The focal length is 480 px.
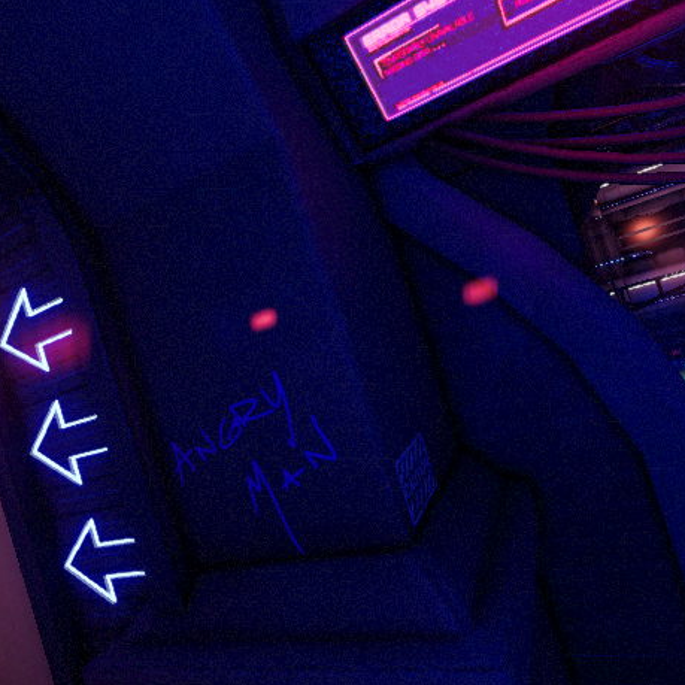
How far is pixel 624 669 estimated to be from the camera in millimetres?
6145

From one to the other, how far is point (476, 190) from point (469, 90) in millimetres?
2605

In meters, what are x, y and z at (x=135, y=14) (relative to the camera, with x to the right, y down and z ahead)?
(-1.74, -2.77, 3.87)

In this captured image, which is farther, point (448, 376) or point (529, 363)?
point (448, 376)

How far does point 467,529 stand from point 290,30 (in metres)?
5.31

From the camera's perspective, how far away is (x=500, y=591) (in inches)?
164

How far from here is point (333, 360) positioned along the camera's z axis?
4.32 metres

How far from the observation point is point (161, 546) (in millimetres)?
5179

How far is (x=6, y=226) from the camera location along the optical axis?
5585mm

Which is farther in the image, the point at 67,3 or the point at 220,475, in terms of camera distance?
the point at 220,475

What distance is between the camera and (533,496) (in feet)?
19.8

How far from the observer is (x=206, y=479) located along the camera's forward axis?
517 cm

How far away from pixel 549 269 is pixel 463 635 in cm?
383

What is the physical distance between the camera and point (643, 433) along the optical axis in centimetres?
530

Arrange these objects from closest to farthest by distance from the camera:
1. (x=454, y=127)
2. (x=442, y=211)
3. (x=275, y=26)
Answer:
1. (x=275, y=26)
2. (x=454, y=127)
3. (x=442, y=211)

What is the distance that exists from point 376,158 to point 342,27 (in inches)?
60.1

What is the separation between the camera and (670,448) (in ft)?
17.1

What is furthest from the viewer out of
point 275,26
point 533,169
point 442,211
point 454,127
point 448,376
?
point 448,376

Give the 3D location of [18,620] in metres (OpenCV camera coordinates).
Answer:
(-4.88, 4.15, 7.73)

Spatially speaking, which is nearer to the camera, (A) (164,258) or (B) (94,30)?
(B) (94,30)

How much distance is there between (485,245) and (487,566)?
3436mm

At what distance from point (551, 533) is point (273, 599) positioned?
3.64 m

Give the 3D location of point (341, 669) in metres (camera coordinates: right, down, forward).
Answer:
(0.00, 2.55, 3.97)
